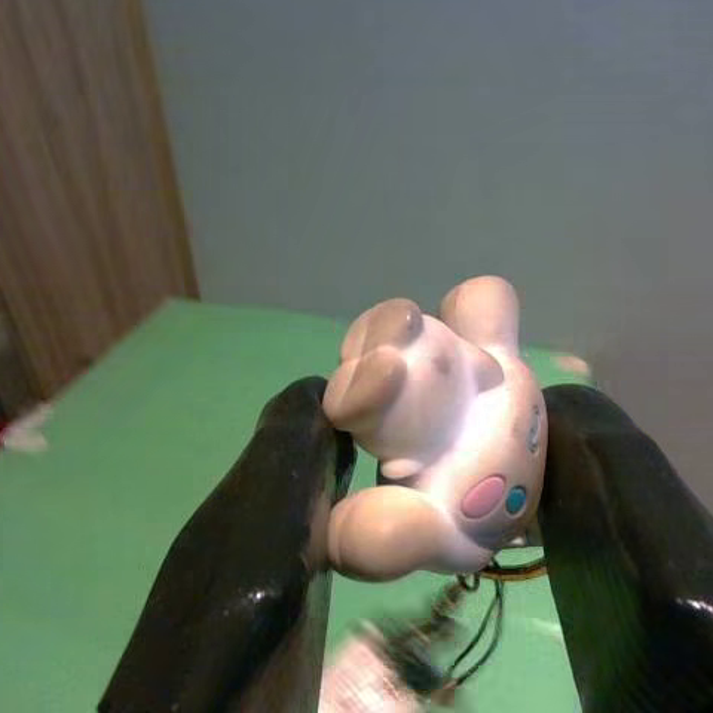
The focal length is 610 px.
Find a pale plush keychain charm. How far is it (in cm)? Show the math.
Position in the image: (437, 432)
Edge pixels: (432, 317), (440, 572)
Apparent size = sqrt((440 - 432)^2 + (572 - 317)^2) = 255 px
Physical size: about 3.3 cm
Depth = focal length * physical size / apparent size = 610 * 3.3 / 255 = 7.9 cm
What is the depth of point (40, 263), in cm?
88.3
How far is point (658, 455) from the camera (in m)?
0.072
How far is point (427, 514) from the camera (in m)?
0.072
